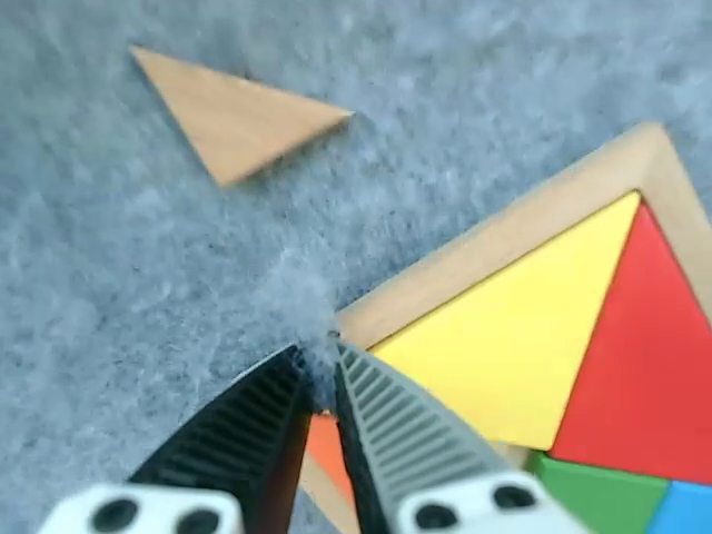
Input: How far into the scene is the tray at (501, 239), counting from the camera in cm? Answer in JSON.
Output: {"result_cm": 11.0}
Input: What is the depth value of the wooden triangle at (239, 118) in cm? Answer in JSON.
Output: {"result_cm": 11.0}
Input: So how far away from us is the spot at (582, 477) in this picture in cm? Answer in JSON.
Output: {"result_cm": 13.0}
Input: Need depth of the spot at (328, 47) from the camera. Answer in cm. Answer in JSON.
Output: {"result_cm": 10.7}
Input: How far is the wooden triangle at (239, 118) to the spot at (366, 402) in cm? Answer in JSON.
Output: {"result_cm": 6.6}
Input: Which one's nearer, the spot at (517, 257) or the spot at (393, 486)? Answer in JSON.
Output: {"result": "spot at (393, 486)"}
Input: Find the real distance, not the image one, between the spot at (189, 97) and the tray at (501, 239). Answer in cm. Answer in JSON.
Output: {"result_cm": 7.5}
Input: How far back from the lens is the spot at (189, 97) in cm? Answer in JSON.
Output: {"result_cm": 11.0}
